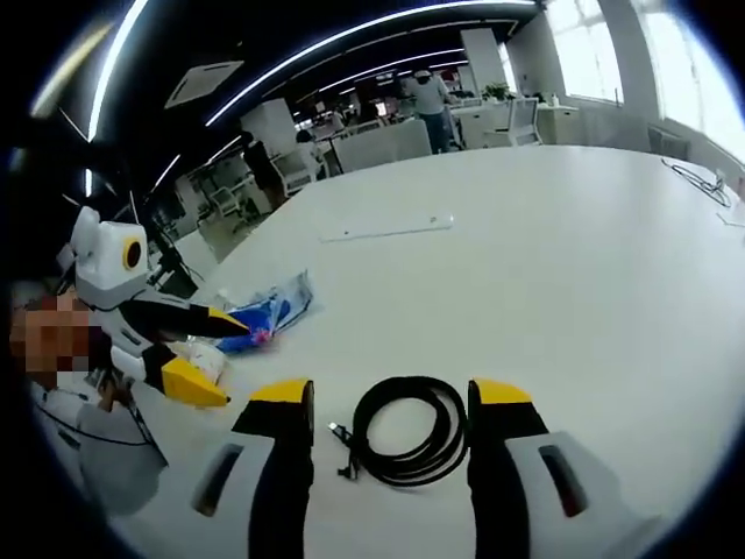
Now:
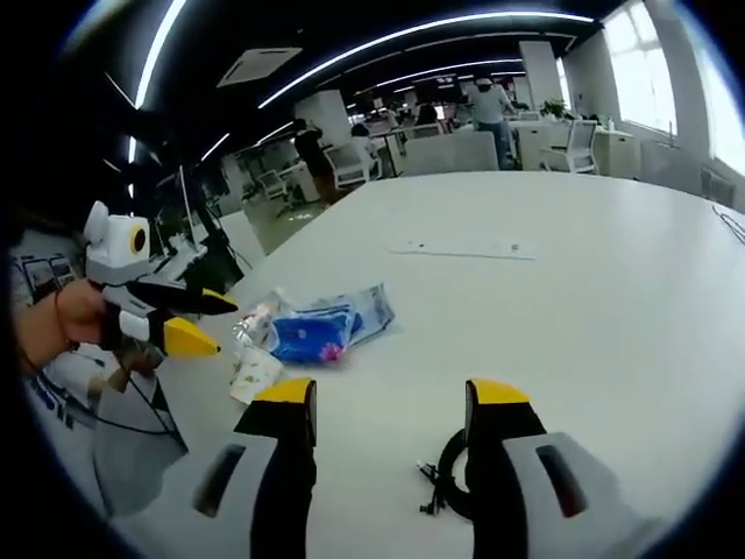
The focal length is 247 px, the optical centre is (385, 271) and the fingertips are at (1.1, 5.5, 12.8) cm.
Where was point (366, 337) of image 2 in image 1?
[291, 319]
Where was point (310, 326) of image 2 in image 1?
[245, 317]
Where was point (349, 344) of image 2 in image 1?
[276, 327]
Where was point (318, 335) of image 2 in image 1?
[251, 324]
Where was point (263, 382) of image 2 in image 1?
[209, 371]
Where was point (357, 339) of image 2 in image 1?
[284, 322]
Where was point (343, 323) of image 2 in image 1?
[269, 308]
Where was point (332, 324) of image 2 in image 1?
[262, 312]
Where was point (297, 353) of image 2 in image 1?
[235, 342]
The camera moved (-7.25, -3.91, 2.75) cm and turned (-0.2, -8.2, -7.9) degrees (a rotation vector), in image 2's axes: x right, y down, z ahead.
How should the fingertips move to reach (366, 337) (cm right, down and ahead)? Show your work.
Match in image 1: (291, 319)
Lens distortion: too large to triangulate
Estimated depth ≈ 34.7 cm
Right of the camera ≈ -2.7 cm
Down from the camera ≈ 9.5 cm
Offset = (right, down, depth) - fingertips = (-2.7, 9.5, 34.7) - (1.1, 5.5, 12.8) = (-3.8, 4.0, 21.9) cm
Between the fingers? no
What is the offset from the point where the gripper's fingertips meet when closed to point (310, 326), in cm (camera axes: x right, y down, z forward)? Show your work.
Match in image 1: (245, 317)
Lens distortion: significant, but it mostly cancels in the depth
Without the rotation = (245, 317) rotated by (0.2, 8.2, 7.9) degrees = (284, 297)
Parallax in y = 297 - 326 = -29 px
Pixels from centre = 297 - 271 = 26 px
Depth = (focal length * move down - pixels from centre * move ahead) / parallax = (247 * (-3.91) - 26 * 2.75) / (-29) = (-965.77 - 71.5) / (-29) = -1037.27 / (-29) = 35.8 cm
Right of the camera ≈ -11.5 cm
Down from the camera ≈ 8.5 cm
Offset = (right, down, depth) - fingertips = (-11.5, 8.5, 35.8) - (1.1, 5.5, 12.8) = (-12.6, 3.0, 23.0) cm
Between the fingers? no
